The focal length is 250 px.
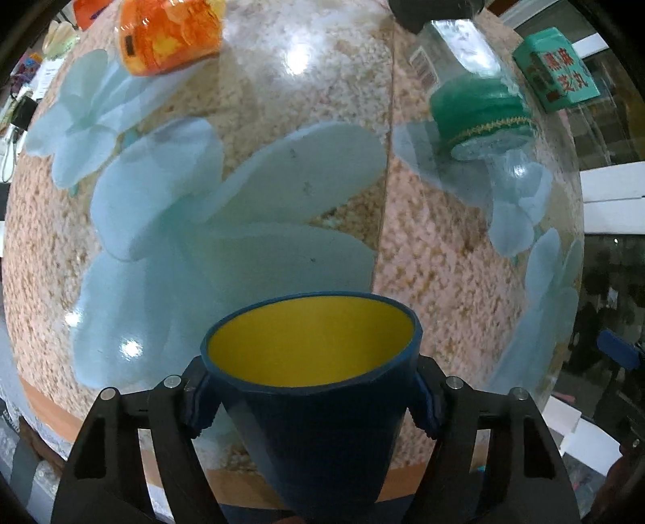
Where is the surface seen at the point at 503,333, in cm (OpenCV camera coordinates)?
(15.0, 5.3, 15.3)

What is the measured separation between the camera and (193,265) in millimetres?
114

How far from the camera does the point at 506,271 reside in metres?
0.15

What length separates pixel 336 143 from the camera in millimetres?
121

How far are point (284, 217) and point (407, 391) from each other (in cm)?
9.5

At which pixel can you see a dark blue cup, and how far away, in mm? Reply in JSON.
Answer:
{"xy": [317, 436], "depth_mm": 61}

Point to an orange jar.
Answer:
(169,32)

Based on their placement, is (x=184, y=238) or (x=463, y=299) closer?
(x=184, y=238)

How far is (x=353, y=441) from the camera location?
0.212 ft

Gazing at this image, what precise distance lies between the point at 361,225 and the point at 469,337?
4.39 inches

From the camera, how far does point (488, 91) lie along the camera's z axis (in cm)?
7.5

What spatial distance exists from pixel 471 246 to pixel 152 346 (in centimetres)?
20.5

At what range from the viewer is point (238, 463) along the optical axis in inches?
4.96

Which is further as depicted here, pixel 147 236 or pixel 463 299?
pixel 463 299

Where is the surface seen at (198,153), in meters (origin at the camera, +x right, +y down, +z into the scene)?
(-0.063, -0.060, 0.110)

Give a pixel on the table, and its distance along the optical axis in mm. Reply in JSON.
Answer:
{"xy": [436, 258], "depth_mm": 136}

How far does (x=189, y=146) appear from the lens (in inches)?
4.27

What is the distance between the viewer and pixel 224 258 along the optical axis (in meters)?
0.12

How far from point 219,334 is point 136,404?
0.05 meters

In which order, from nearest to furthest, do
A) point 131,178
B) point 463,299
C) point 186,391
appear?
point 186,391
point 131,178
point 463,299
